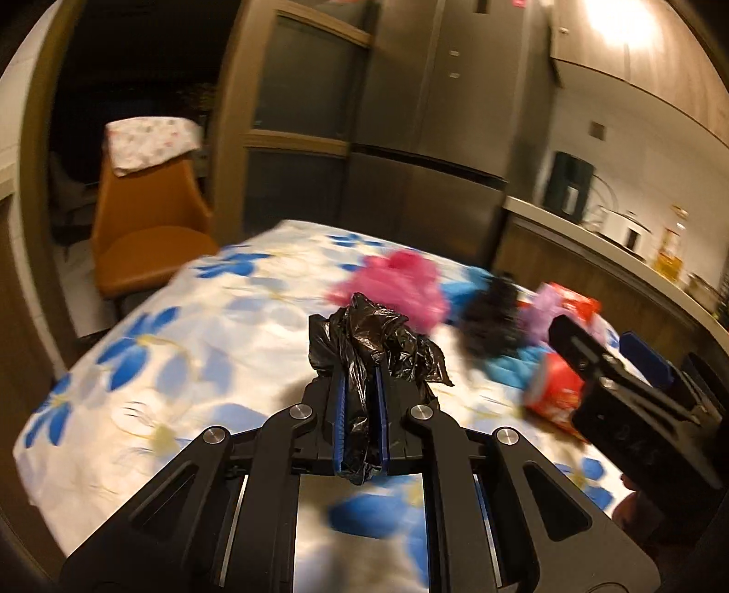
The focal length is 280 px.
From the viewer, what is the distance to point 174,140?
2.521ft

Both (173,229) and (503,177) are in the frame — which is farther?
(173,229)

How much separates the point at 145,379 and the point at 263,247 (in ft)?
0.930

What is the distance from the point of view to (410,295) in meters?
0.228

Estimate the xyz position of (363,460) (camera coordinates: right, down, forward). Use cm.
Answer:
(0.0, 5.9, 8.9)

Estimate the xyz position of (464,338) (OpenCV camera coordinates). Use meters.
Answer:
(0.104, 0.044, 0.277)

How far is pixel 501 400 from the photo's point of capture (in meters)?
0.212

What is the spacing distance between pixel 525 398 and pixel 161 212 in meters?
1.202

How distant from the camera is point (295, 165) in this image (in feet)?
3.555

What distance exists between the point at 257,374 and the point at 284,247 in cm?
25.5

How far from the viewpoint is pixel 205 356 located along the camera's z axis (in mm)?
179

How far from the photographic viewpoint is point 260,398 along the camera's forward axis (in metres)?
0.164

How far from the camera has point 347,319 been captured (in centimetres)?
12.0

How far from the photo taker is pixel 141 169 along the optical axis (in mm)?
713

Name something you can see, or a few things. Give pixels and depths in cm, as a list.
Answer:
- orange chair [143,227]: 81.0 cm
- flowered tablecloth [203,328]: 20.4 cm
- crumpled black plastic bag [368,337]: 11.3 cm

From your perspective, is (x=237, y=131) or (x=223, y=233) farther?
(x=223, y=233)

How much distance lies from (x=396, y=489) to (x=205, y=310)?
21.0 cm
